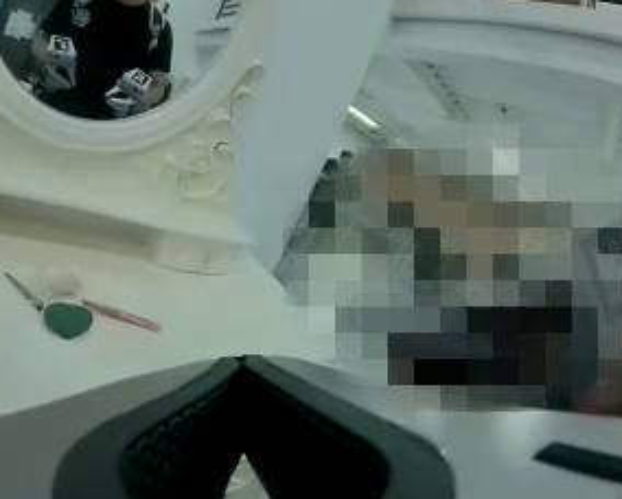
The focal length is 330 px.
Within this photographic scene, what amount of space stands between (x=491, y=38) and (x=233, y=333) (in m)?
2.981

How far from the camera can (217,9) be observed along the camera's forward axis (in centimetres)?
51.1

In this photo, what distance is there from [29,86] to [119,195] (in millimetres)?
244

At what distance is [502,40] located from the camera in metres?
2.222

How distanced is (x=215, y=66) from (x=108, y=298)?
1.505ft

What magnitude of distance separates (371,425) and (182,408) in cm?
4.6

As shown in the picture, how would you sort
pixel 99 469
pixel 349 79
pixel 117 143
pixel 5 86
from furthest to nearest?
pixel 349 79, pixel 117 143, pixel 5 86, pixel 99 469

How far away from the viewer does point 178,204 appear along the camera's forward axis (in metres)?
0.619

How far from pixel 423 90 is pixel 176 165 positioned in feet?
13.364

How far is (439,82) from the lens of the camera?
141.82 inches

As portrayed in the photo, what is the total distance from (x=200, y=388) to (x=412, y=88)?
14.993 feet

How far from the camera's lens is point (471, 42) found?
2.398 meters

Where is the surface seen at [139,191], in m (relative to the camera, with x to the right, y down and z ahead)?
(-0.320, -0.106, 0.556)

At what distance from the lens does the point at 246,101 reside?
609 millimetres

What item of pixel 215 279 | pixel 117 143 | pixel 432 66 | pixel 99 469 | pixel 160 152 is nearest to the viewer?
pixel 99 469

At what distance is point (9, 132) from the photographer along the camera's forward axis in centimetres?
35.4

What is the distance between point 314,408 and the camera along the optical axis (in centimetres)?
8.3

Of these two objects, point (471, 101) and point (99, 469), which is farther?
point (471, 101)

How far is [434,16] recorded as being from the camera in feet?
8.253

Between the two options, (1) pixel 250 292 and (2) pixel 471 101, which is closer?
(1) pixel 250 292

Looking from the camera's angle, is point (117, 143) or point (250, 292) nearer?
point (117, 143)

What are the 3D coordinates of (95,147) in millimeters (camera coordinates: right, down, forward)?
(-356, -167, 456)

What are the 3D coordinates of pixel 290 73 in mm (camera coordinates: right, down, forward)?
(-33, -382, 660)
